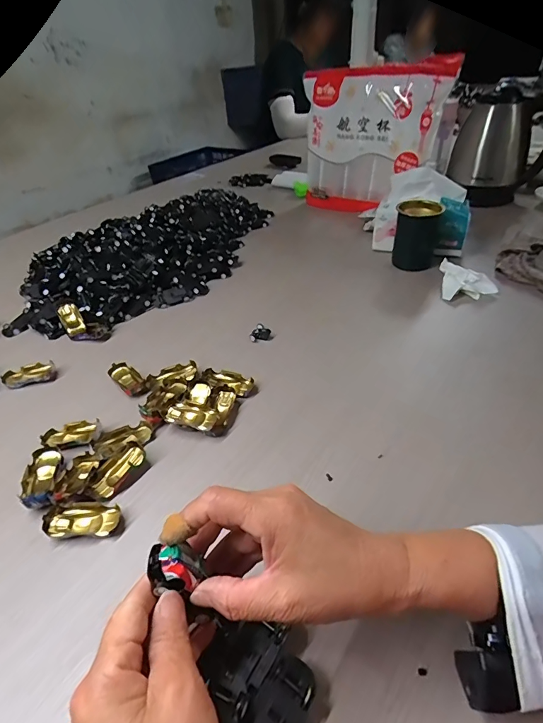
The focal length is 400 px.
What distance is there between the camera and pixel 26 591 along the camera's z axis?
0.327m

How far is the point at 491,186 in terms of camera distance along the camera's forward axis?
0.870 m

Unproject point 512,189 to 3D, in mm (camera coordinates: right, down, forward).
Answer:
(555, -397, 922)

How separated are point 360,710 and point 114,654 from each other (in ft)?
0.551

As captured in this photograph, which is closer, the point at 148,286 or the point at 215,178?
the point at 148,286

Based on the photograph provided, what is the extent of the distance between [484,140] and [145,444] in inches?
36.96

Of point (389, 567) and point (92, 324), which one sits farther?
point (92, 324)

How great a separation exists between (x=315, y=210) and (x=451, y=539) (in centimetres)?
83.8

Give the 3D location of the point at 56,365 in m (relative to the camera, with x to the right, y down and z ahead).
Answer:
(-0.303, 0.005, 0.565)

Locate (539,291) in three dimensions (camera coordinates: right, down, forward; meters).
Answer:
(0.418, -0.108, 0.623)

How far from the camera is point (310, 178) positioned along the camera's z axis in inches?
39.96

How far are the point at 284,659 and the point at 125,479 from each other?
0.220 m

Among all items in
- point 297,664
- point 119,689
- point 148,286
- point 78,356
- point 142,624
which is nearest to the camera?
point 119,689

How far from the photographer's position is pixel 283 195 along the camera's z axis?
1.086m

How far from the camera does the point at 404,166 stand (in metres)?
0.843

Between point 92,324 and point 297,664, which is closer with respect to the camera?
point 297,664

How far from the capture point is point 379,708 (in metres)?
0.259

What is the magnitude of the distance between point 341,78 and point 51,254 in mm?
683

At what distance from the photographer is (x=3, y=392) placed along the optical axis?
514 mm

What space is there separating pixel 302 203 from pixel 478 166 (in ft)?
1.481

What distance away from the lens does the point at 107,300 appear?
0.637 metres

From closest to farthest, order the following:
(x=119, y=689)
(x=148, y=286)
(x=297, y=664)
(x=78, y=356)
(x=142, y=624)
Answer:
(x=119, y=689), (x=142, y=624), (x=297, y=664), (x=78, y=356), (x=148, y=286)

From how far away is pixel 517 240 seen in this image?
67.7 centimetres
